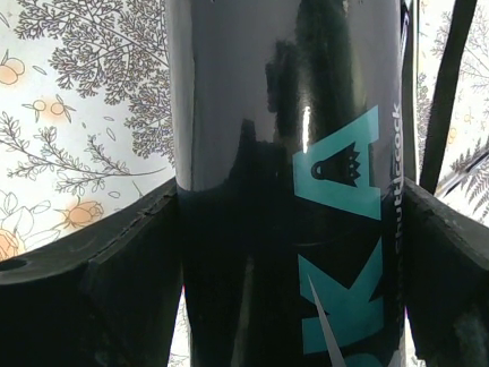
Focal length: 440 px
Looking at this frame, how far are the fingertips from the black tube at <274, 23>? In millimeters, please.
68
